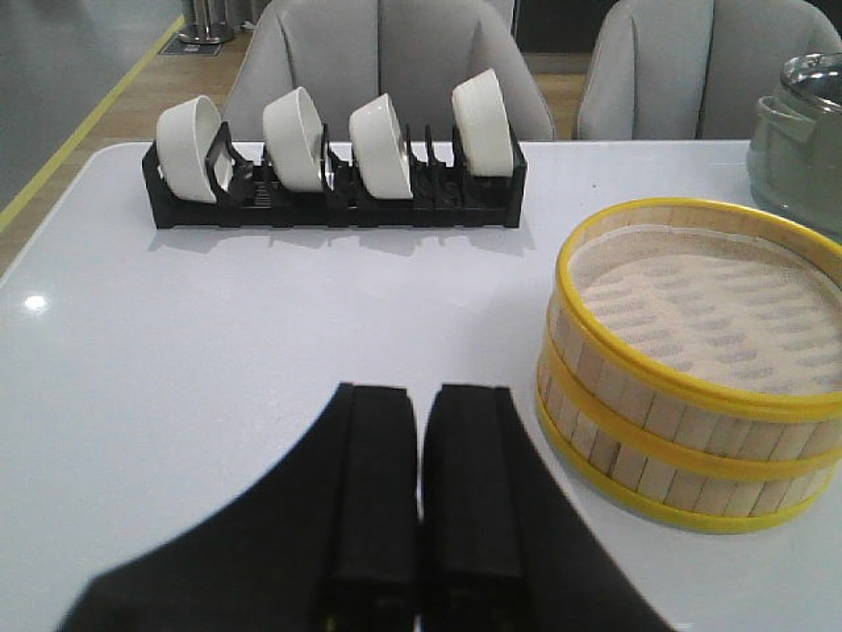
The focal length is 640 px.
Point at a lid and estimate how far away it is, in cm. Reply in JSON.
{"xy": [811, 78], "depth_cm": 75.3}
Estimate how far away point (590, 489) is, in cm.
45.8
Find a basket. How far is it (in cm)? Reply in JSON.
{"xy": [691, 361], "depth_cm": 43.0}
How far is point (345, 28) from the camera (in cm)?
97.5
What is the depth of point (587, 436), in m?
0.446
